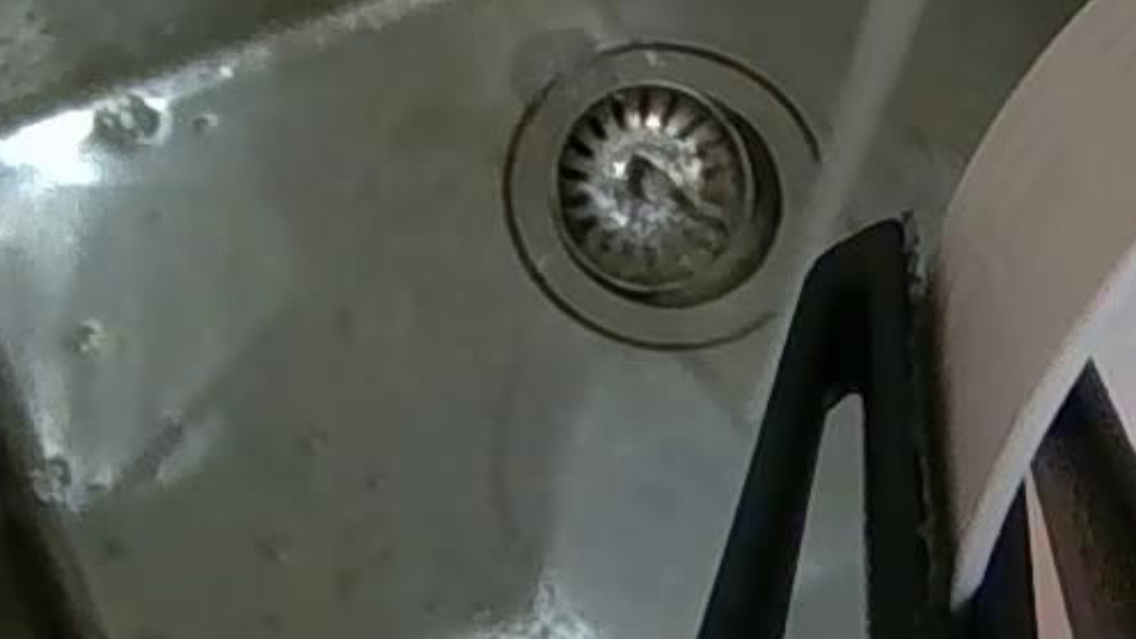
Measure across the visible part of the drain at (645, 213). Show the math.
Actual span ~ 11.4 cm
Opposite edges: (609, 333), (695, 48)
Span in the image = sqrt((695 - 609)**2 + (333 - 48)**2) = 298 px
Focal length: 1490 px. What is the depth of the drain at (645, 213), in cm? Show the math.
Distance = focal length * actual span / span in the image = 1490 * 11.4 / 298 = 57.0 cm
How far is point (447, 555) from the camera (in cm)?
50.5
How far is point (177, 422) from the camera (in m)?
0.501
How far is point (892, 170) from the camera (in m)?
0.550
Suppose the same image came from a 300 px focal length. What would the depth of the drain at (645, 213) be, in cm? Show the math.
Distance = focal length * actual span / span in the image = 300 * 11.4 / 298 = 11.5 cm
